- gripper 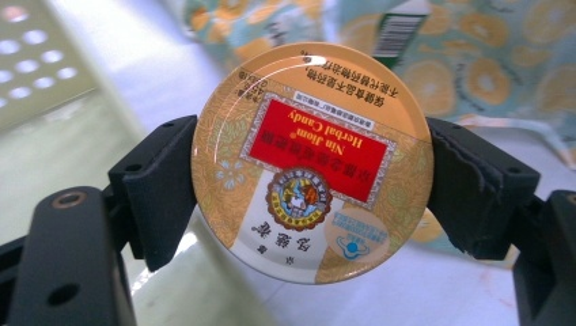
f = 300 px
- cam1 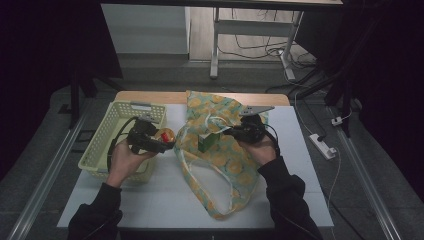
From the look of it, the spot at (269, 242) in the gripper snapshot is 7.8 centimetres from the camera.
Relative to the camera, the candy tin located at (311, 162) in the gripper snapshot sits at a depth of 7.9 centimetres.
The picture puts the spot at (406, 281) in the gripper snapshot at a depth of 19.9 centimetres.
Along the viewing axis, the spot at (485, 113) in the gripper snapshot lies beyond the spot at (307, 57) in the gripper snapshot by 17.5 centimetres.
